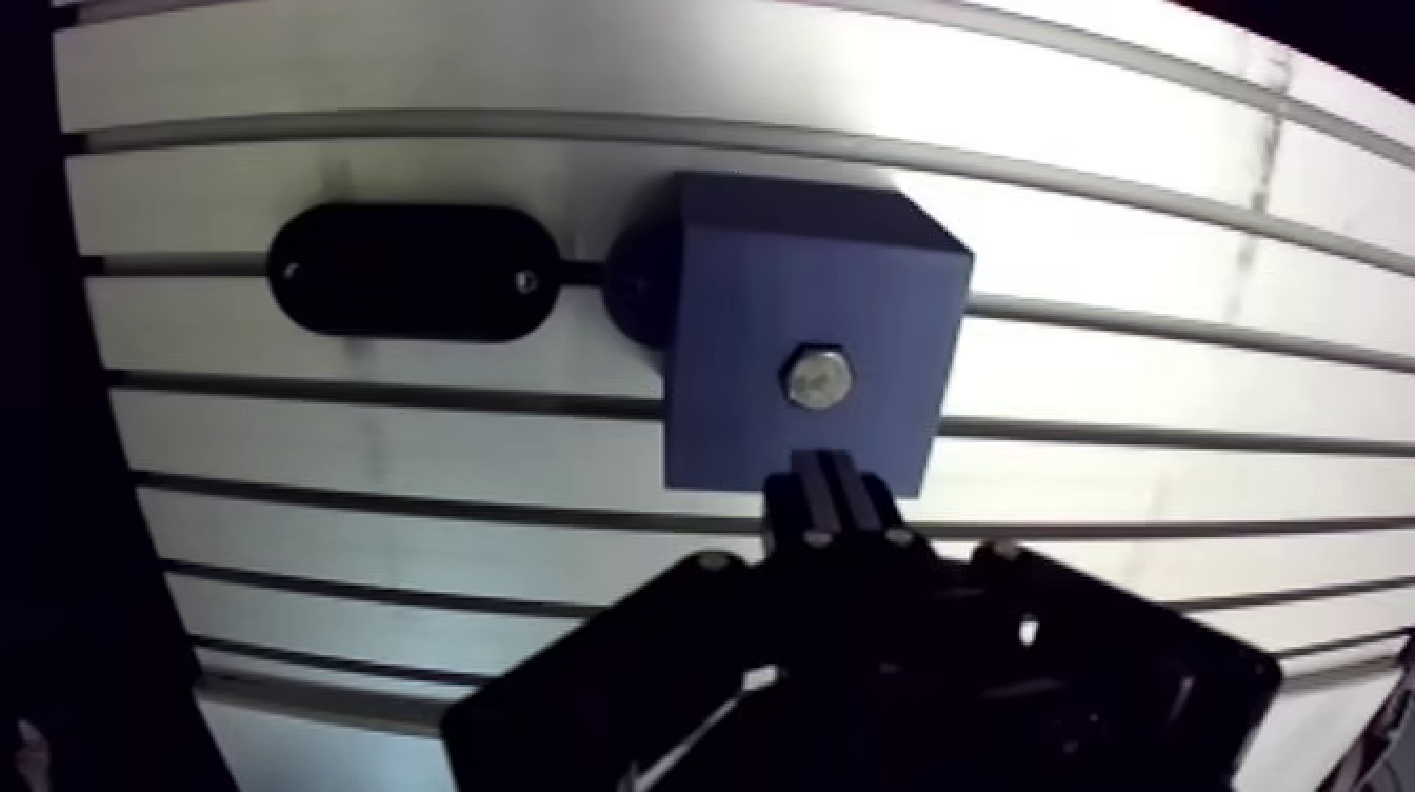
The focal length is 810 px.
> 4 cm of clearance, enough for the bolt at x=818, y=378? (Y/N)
Y
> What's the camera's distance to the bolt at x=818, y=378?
Approximately 20.6 cm
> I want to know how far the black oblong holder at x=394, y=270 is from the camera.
Approximately 25.2 cm
